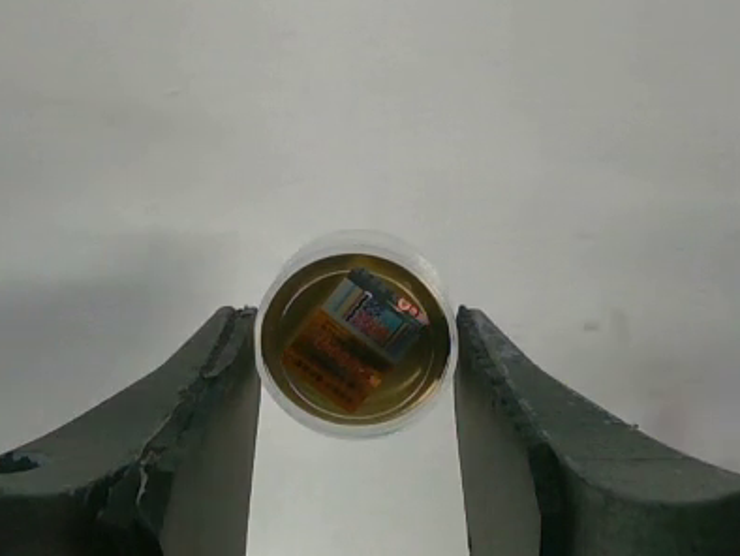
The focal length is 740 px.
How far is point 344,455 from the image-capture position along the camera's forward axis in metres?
0.246

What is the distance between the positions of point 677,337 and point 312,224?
178 millimetres

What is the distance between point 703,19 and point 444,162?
169mm

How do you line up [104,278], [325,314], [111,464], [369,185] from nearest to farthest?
[111,464], [325,314], [104,278], [369,185]

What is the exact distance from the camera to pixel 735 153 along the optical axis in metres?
0.348

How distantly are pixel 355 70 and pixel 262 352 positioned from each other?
0.492 ft

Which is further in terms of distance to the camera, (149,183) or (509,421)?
(149,183)

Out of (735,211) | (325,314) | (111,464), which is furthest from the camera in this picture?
(735,211)

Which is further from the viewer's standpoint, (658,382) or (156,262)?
(658,382)

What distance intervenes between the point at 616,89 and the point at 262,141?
0.164 m

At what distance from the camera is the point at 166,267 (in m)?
0.220

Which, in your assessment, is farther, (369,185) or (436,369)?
(369,185)

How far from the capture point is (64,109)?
207 millimetres

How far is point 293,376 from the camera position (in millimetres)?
104

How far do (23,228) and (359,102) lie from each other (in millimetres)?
116

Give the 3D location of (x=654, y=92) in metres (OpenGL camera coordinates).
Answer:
(0.126, 0.082, -0.324)

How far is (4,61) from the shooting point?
200 mm

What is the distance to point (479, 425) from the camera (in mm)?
88

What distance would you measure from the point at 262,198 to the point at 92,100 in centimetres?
5.8

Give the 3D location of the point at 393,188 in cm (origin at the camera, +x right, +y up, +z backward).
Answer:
(0.8, 3.2, -25.8)

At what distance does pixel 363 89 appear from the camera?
25.4 cm

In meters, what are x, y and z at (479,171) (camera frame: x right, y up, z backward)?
(0.041, 0.040, -0.277)

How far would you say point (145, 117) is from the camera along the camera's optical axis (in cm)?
21.8
